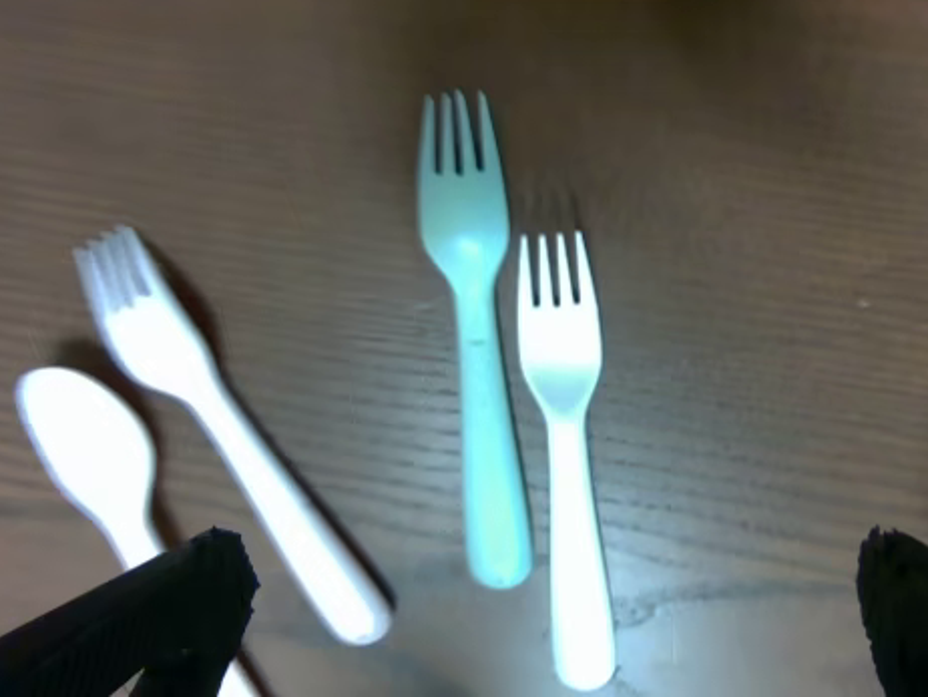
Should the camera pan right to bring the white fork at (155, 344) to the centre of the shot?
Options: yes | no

no

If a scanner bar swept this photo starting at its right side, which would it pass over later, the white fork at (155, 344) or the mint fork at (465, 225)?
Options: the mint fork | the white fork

the white fork

